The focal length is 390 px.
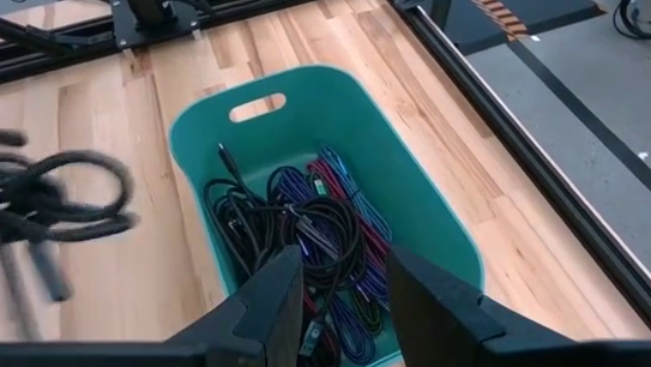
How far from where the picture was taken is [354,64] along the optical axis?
22.41 inches

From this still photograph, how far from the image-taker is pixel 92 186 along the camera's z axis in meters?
0.462

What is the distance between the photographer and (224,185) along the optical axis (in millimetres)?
404

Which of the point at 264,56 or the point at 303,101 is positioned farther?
the point at 264,56

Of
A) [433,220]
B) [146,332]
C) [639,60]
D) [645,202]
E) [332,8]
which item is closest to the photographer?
[433,220]

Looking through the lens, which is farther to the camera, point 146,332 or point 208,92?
point 208,92

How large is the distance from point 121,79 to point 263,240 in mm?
373

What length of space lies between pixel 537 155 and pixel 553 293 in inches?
6.41

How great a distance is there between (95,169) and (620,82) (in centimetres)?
199.9

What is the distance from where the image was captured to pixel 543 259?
0.405 meters

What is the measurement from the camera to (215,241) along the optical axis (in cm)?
34.8

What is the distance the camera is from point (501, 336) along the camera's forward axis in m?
0.060

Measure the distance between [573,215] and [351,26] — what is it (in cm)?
40.6

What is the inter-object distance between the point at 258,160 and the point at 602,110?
1.683 m

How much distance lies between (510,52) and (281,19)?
1531 mm

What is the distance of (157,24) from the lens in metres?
0.594

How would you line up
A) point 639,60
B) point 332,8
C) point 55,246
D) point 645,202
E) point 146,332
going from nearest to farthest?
point 146,332 < point 55,246 < point 332,8 < point 645,202 < point 639,60

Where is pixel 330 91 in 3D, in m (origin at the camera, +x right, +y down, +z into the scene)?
(0.004, -0.093, 0.402)

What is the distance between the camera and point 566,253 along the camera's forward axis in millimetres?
408

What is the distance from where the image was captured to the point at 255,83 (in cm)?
37.6

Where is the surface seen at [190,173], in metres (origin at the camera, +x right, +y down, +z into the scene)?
(-0.130, -0.010, 0.369)

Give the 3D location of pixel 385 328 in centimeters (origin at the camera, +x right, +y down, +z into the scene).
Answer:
(5.5, 13.4, 36.1)

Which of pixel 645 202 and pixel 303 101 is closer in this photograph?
pixel 303 101
